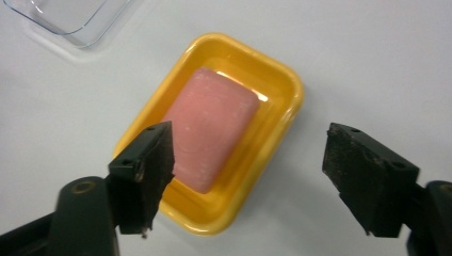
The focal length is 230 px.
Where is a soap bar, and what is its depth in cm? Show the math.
Location: (211, 112)
Edges: (170, 109), (233, 146)
Span in the image = √((233 - 170)² + (146 - 109)²) = 73 px
Physical span ≈ 5.0 cm
Depth = focal length · physical span / span in the image = 230 · 5.0 / 73 = 15.8 cm
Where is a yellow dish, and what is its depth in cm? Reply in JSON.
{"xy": [205, 212], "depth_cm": 15.7}
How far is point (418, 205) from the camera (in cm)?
6.6
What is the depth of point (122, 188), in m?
0.069
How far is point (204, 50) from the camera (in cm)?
17.9
